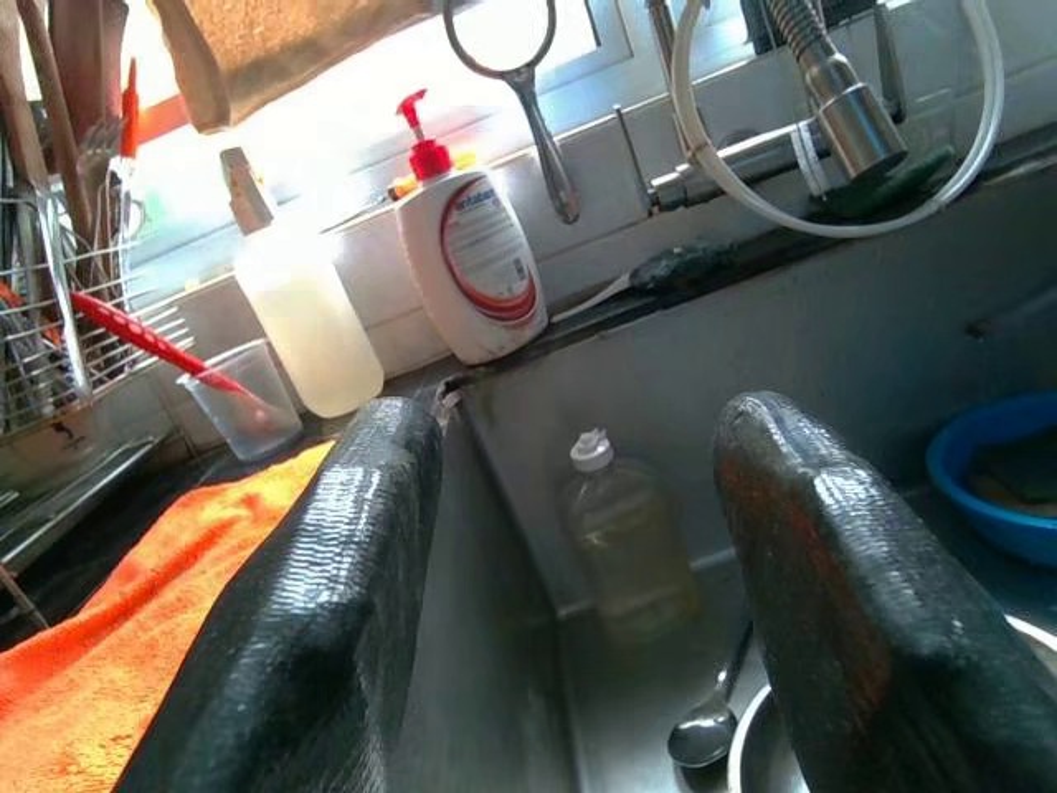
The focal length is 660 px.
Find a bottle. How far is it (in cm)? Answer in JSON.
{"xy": [625, 539], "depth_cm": 46.9}
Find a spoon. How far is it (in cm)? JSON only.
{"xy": [709, 721], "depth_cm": 40.0}
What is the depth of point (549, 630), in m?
0.505
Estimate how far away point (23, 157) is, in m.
0.391
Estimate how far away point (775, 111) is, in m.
0.488
